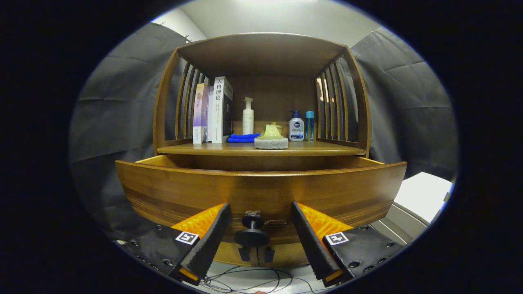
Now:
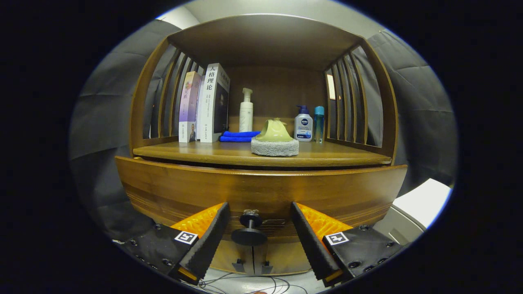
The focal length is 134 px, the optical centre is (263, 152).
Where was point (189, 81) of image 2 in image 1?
[200, 92]
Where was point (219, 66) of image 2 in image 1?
[224, 79]
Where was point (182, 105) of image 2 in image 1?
[195, 113]
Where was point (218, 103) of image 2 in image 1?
[225, 111]
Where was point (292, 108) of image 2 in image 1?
[287, 113]
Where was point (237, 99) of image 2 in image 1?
[239, 107]
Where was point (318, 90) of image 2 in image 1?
[308, 97]
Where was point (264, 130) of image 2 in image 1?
[263, 132]
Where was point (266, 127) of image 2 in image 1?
[264, 130]
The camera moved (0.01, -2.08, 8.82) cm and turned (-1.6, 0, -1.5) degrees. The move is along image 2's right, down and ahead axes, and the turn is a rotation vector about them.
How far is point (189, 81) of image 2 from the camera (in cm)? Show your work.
In image 1: (200, 92)
Lens distortion: too large to triangulate
Estimated depth ≈ 28.3 cm
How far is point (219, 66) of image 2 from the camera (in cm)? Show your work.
In image 1: (224, 79)
Lens distortion: too large to triangulate
Estimated depth ≈ 29.7 cm
